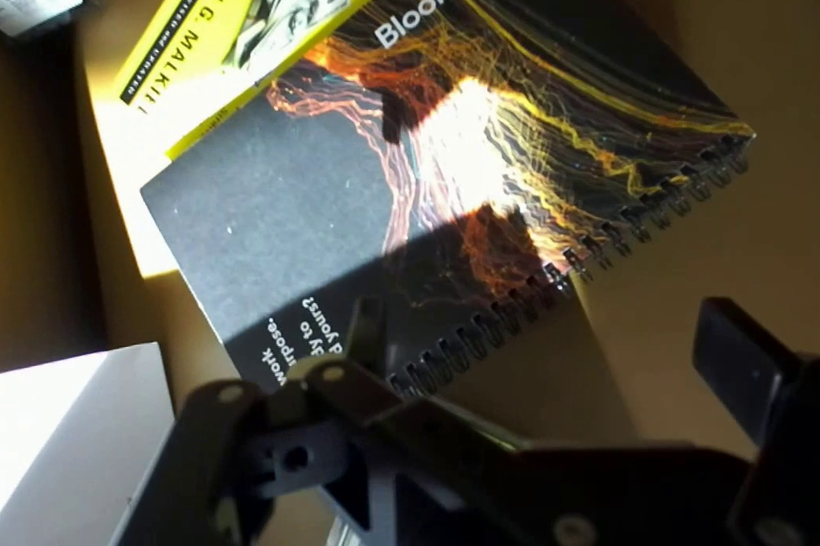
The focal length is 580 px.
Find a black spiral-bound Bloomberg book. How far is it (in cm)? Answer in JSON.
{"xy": [456, 161], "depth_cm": 23.9}
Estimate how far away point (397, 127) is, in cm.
25.2
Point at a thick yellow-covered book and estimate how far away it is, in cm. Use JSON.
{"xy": [232, 29], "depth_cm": 29.6}
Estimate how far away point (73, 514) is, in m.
0.283
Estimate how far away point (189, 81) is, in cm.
30.4
